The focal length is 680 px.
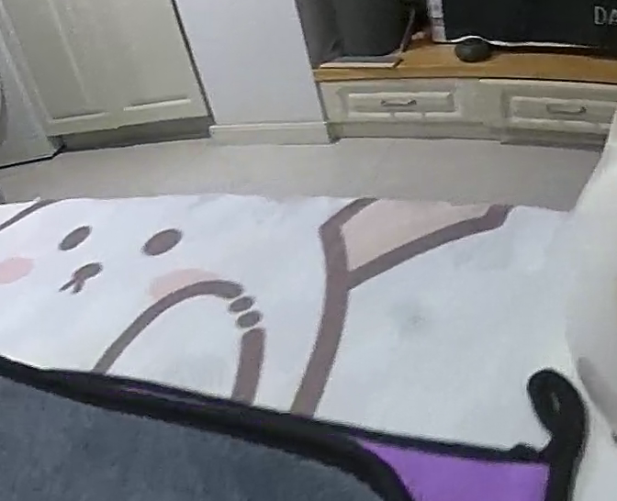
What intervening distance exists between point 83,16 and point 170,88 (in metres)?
0.45

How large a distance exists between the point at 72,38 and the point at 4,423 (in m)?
2.46

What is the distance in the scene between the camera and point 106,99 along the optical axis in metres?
2.55

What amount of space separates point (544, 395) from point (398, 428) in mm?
56

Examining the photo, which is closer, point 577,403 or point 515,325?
point 577,403

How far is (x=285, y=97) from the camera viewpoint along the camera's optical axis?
2.17 metres

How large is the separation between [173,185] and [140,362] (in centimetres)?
197.1

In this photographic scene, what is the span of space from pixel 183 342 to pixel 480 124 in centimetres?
172.6

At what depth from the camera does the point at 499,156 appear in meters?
1.86

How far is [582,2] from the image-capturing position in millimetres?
1637

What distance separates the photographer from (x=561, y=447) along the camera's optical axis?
0.22m

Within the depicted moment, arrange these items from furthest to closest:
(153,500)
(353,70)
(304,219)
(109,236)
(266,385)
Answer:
(353,70) → (109,236) → (304,219) → (266,385) → (153,500)

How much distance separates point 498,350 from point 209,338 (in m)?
0.14

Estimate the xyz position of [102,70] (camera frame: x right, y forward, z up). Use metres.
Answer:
(-0.787, 2.460, 0.704)

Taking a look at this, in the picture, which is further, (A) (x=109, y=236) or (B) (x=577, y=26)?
(B) (x=577, y=26)

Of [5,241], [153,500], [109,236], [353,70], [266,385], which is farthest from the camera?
[353,70]

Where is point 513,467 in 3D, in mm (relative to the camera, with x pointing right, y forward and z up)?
(69, 215, -73)

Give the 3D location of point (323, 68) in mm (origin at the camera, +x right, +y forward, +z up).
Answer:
(33, 2074, 568)

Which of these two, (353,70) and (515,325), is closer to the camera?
(515,325)

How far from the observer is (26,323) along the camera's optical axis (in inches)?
15.24

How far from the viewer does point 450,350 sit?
0.27 meters

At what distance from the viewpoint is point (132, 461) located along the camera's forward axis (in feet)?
0.70

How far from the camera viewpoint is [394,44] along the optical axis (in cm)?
200.5
